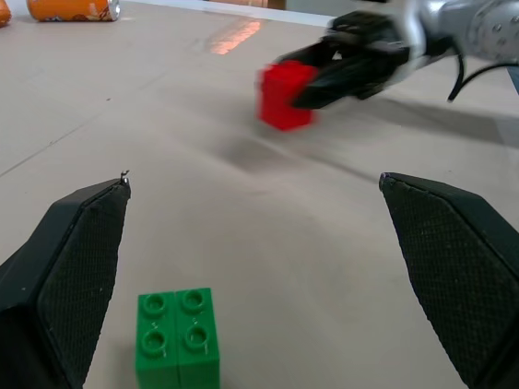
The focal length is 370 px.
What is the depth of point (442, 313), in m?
0.07
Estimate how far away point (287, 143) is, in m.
0.32
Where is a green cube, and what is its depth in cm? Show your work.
Position in the image: (172, 352)
Edges: (135, 339), (217, 339)
Apparent span = 217 - 135 = 82 px
Physical span: about 3.1 cm
Distance from the camera = focal length * physical span / apparent span = 370 * 3.1 / 82 = 14.0 cm
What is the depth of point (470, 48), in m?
0.31
